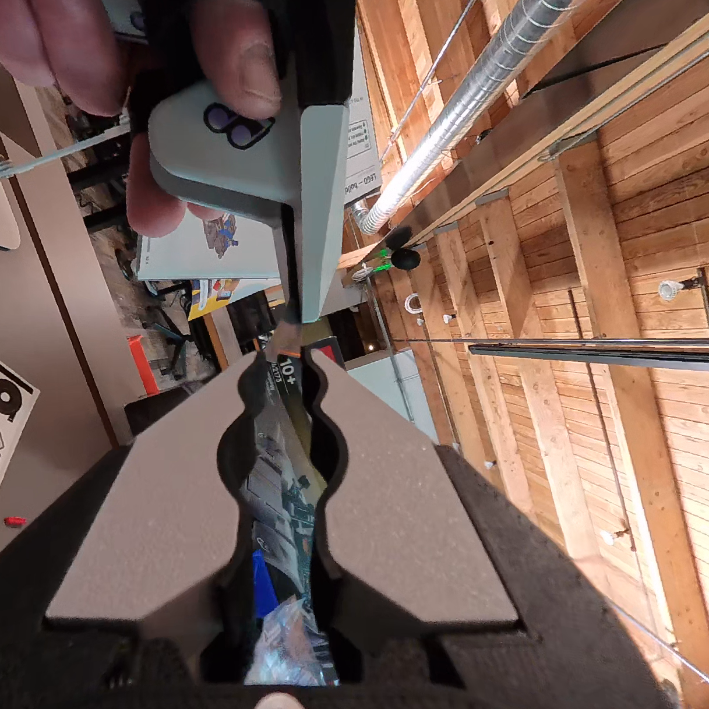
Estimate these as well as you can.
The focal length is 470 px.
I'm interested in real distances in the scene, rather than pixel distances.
how far apart the spot at column 503, row 41 and the spot at column 193, row 147 about 3.35m
What depth would a depth sensor at the camera report for the spot at column 503, row 41? about 2.94m
Depth of the spot at column 581, row 511 from the viewer? about 5.11m
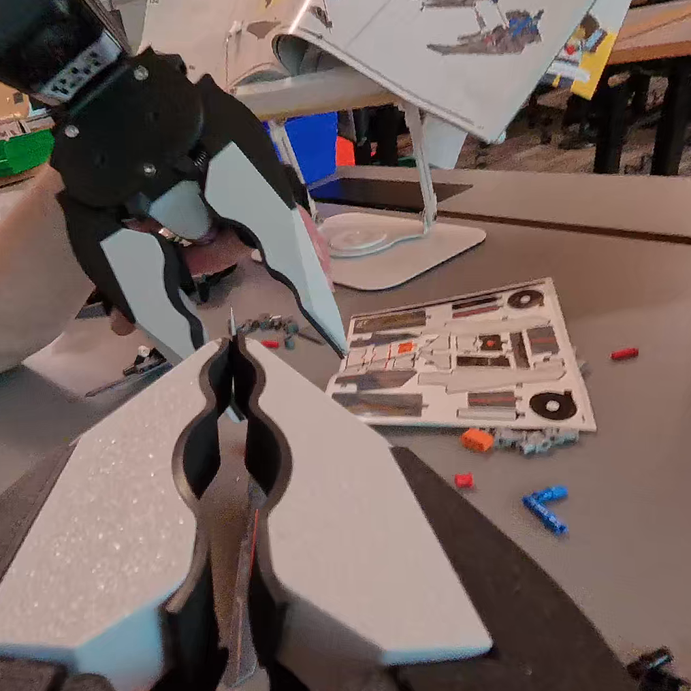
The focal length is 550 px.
how far apart the spot at column 625, row 207 and the spot at column 672, row 263 about 0.15m
What depth would a depth sensor at the camera report for the spot at column 672, row 263? about 0.50m
Depth of the spot at column 35, row 518 from the viewer? about 0.07m
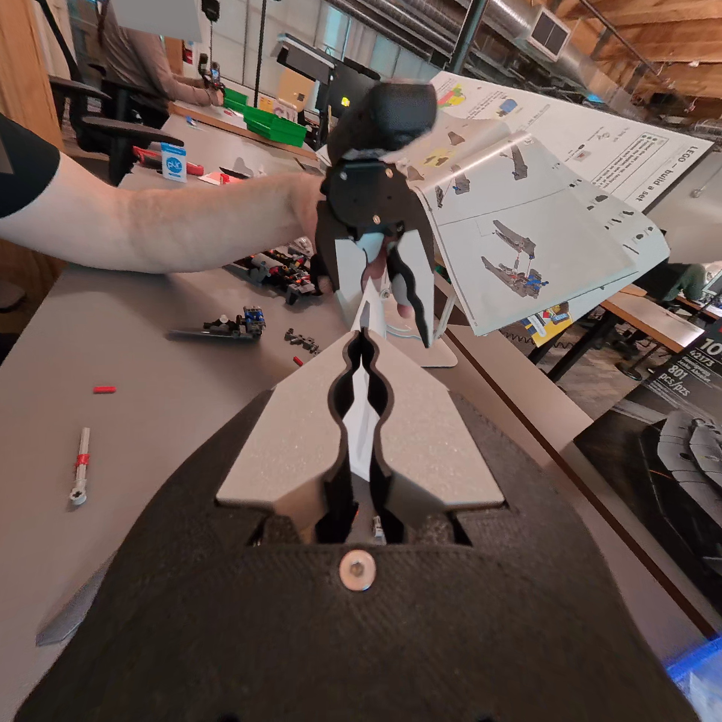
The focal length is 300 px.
how far apart the spot at column 659, row 461 and the spot at column 712, row 87 about 7.72m
What depth would a depth sensor at the camera report for the spot at column 401, row 501? about 0.07m
Depth of the spot at column 712, row 87 from the viewer? about 4.55m
